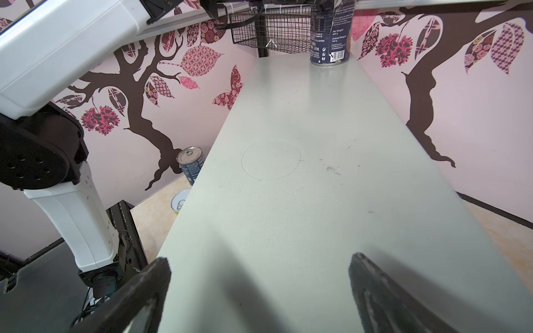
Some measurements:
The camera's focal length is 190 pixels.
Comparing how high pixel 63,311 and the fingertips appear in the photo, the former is lower.
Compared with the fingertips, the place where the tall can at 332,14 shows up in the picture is higher.
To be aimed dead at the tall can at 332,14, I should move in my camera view up.
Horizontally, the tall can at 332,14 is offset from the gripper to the right.
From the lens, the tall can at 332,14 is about 30 cm away.
